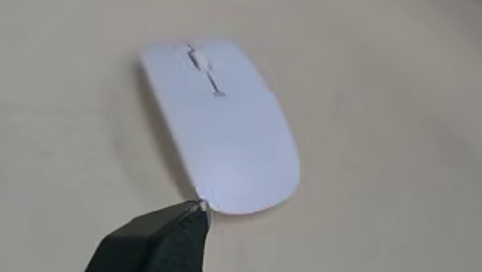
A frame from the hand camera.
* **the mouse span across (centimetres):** 5.5
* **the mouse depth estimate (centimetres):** 27.7
